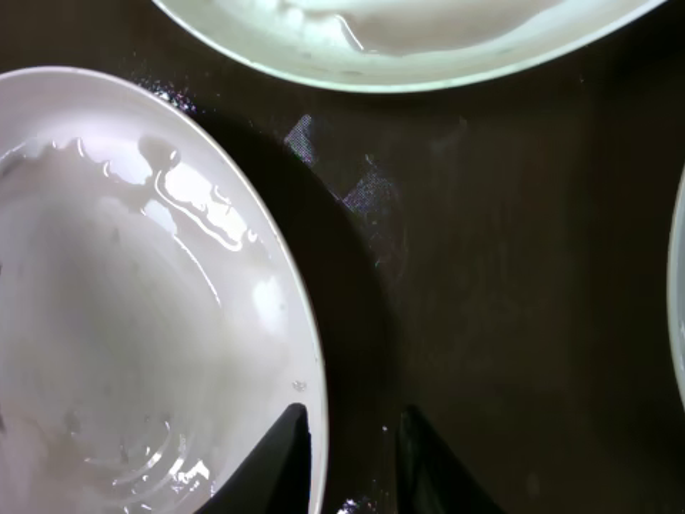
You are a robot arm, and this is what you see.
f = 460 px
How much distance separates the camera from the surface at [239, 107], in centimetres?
13.7cm
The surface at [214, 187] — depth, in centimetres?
13.3cm
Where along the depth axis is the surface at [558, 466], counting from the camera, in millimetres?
110mm
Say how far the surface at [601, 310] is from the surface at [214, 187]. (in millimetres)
106mm
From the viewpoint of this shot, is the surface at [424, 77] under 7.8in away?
Yes
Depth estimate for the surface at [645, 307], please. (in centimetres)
10.4cm
